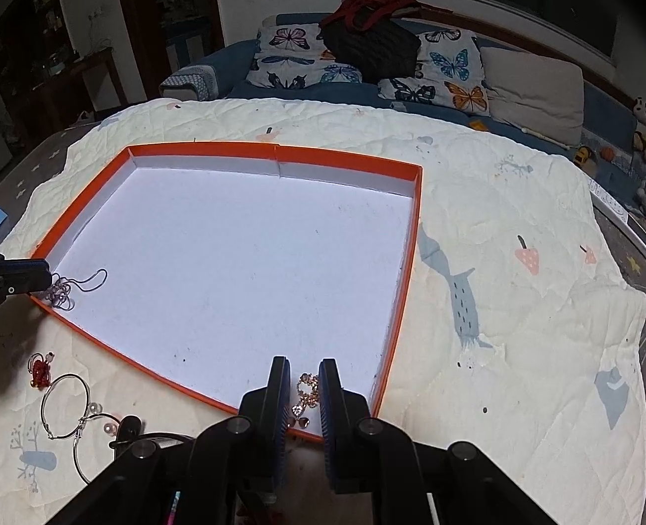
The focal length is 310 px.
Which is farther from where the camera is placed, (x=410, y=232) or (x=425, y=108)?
(x=425, y=108)

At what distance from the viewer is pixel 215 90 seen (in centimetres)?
115.3

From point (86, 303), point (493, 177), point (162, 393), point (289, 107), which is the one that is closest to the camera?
point (162, 393)

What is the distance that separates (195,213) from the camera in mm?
228

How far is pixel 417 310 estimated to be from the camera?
167 mm

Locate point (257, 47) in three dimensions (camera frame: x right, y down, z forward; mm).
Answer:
(-331, -1194, 1357)

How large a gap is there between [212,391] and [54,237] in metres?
0.22

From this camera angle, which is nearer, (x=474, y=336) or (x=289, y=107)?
(x=474, y=336)

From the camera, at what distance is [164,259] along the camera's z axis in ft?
0.66

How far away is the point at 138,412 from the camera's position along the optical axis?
0.13 m

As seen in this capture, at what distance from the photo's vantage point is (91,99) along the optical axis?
6.629ft

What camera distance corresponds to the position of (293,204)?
22.4 cm

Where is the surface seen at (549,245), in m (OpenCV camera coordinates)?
(0.187, -0.017, 0.201)

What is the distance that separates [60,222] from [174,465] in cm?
27.2

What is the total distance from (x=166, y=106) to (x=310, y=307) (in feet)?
1.31

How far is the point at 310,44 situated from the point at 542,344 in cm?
165.5

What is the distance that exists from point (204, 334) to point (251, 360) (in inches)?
1.34

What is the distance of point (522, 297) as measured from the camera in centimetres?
17.1

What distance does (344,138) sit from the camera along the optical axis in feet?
0.94

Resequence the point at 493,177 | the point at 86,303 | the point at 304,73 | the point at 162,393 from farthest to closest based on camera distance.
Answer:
1. the point at 304,73
2. the point at 493,177
3. the point at 86,303
4. the point at 162,393

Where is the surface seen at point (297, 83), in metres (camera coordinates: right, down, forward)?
(-0.107, -0.861, 1.286)

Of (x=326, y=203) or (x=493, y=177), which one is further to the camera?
(x=493, y=177)

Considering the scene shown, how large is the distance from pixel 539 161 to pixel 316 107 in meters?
0.28
